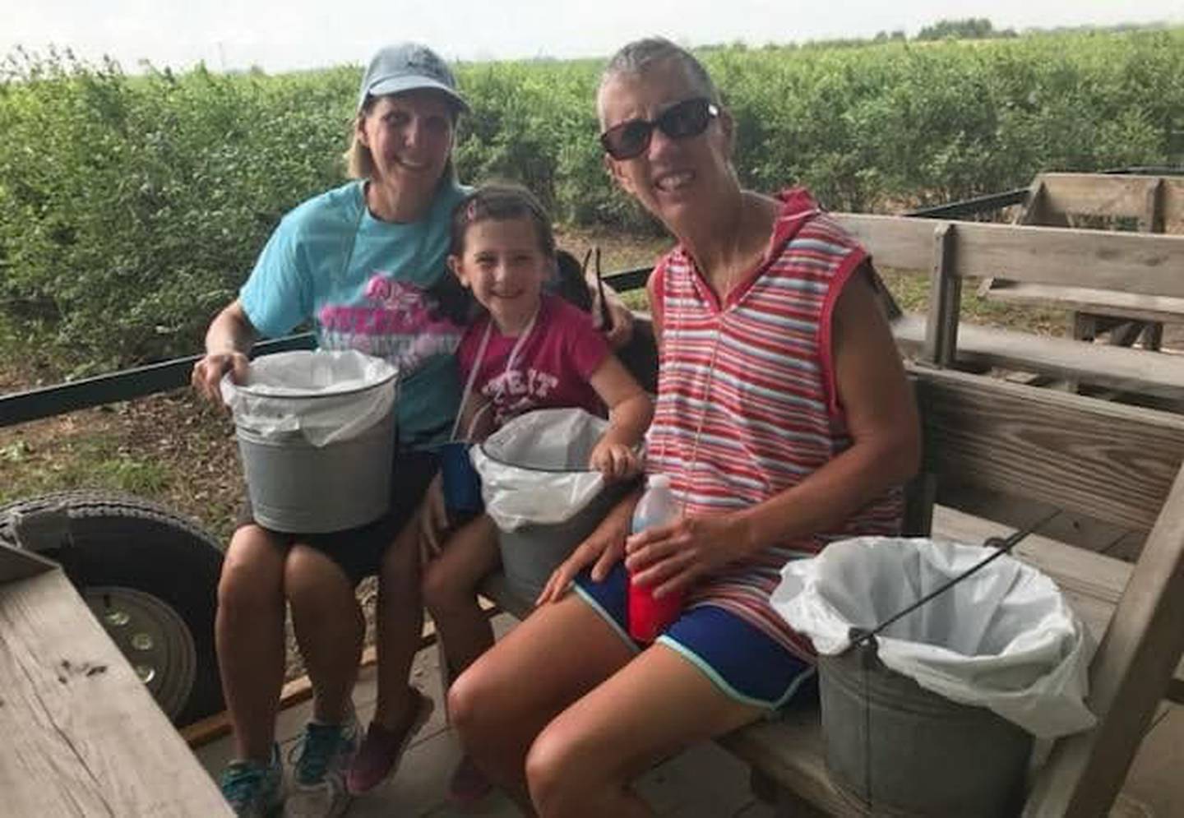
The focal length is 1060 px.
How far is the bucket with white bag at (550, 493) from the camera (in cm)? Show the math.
Edge pixels: (490, 434), (536, 598)
Real size ≈ 31.8 cm
Size in the image = √((536 − 490)² + (598 − 434)²) = 170 px
Distance from the camera = focal length × real size ÷ size in the image = 1060 × 31.8 ÷ 170 = 198.3 cm
